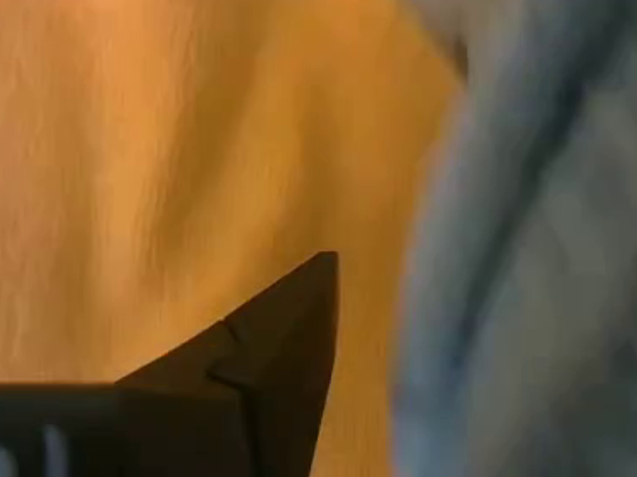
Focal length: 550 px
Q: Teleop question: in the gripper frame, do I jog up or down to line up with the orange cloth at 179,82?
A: up
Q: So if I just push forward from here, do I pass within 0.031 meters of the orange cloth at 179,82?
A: no
